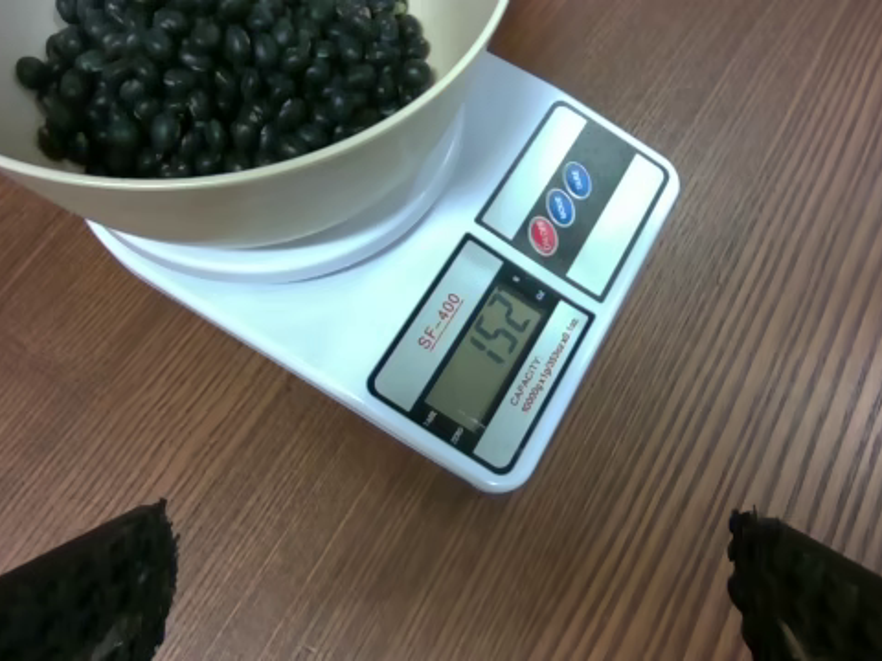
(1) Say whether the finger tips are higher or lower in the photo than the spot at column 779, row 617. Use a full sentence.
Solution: The finger tips are higher in the photo.
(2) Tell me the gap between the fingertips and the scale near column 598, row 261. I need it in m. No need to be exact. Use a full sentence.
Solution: The straight-line distance between the gripper tips and the scale near column 598, row 261 is 0.15 meters.
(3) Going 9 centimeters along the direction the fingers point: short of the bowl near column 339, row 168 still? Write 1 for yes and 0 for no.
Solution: 0
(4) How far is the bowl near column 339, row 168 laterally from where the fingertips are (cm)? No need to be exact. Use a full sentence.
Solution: Lining my fingers up with the bowl near column 339, row 168 takes a sideways move of 3 centimeters left.
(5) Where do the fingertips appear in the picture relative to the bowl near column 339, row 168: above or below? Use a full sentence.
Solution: The fingertips appear below the bowl near column 339, row 168 in the picture.
